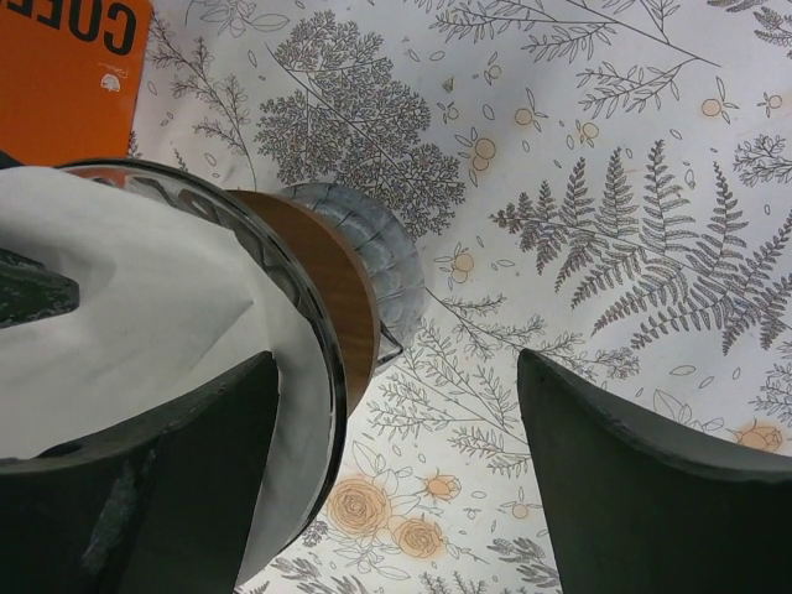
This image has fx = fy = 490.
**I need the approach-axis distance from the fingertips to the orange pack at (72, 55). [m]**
Roughly 0.163 meters ahead of the tips.

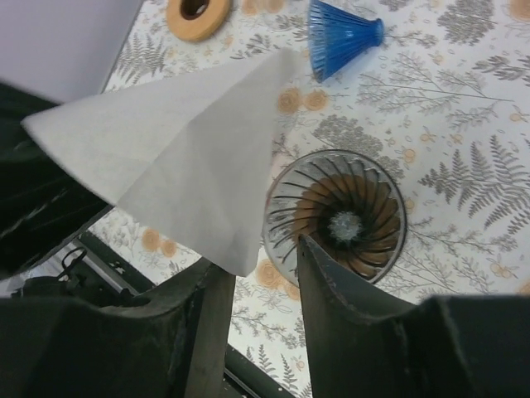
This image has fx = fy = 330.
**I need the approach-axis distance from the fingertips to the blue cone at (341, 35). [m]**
Roughly 0.303 meters ahead of the tips.

